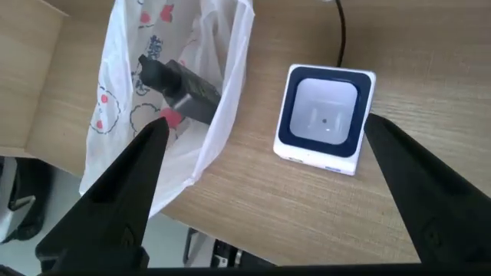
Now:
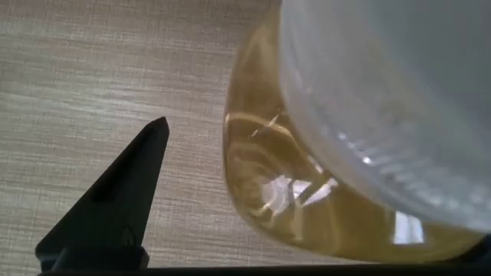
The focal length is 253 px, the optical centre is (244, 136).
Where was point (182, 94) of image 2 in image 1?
out of view
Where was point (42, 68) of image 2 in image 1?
[432, 121]
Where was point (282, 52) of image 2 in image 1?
out of view
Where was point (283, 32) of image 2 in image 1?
out of view
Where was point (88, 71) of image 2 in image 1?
[472, 125]
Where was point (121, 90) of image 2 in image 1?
out of view
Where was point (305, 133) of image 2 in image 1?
out of view
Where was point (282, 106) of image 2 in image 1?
out of view
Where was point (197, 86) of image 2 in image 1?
out of view
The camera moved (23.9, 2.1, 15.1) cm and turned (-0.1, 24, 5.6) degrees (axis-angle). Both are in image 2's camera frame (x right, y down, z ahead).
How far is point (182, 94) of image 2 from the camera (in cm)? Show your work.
In image 1: out of view, so can't triangulate
Estimated depth: about 20.0 cm
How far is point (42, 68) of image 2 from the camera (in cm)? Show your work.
In image 1: (432, 121)
Lens distortion: small
Without the rotation = (432, 121) rotated by (0.1, -24, -5.6) degrees = (299, 113)
Disparity in x = 299 - 42 = 257 px
Pixels from centre = 299 - 244 = 55 px
Depth = (focal length * move right - pixels from centre * move ahead) / disparity = (253 * 23.9 - 55 * 15.1) / 257 = (6046.7 - 830.5) / 257 = 5216.2 / 257 = 20.3 cm
